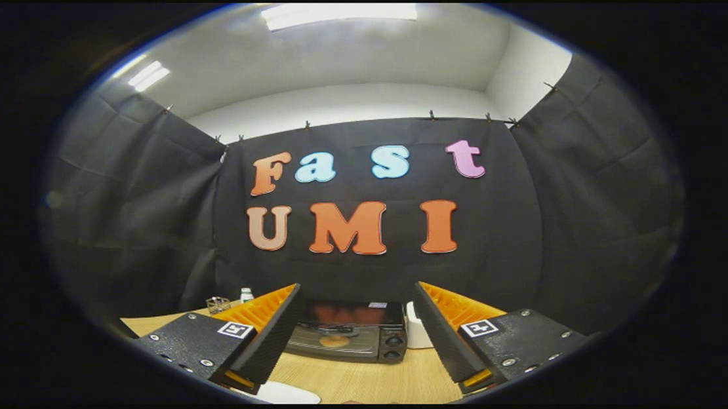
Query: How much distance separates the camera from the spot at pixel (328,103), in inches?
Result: around 82.3 in
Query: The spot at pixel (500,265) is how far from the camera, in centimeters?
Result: around 81.4 cm
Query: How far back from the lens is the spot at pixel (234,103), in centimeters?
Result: around 220.4 cm
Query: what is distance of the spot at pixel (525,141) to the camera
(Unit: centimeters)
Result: around 92.0 cm
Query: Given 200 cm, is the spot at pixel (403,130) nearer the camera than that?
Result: yes
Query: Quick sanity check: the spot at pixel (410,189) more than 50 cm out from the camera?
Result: yes
